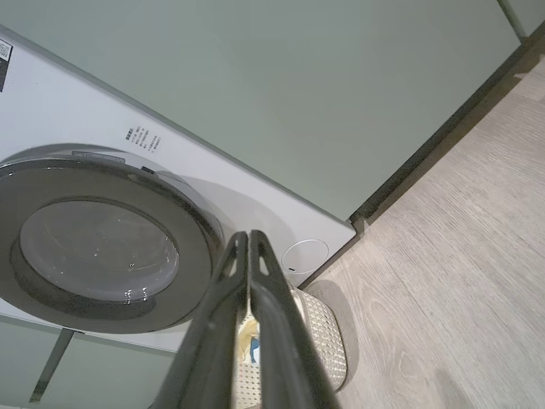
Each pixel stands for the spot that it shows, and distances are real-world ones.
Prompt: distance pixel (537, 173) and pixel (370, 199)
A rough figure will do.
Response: 25 cm

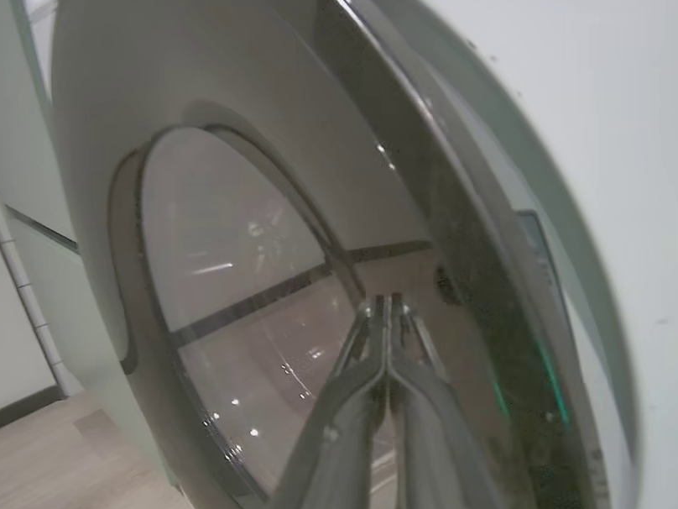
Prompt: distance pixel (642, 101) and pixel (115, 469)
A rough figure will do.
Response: 100 cm

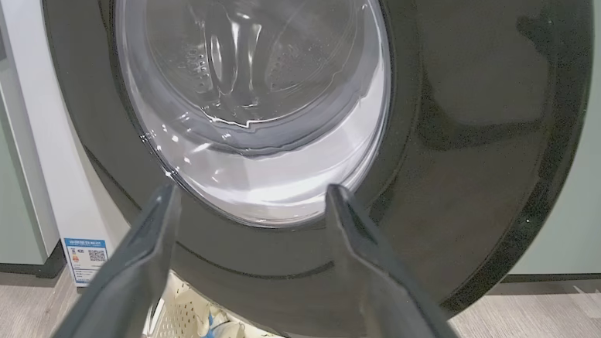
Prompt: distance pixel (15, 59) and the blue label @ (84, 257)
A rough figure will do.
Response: 34 cm

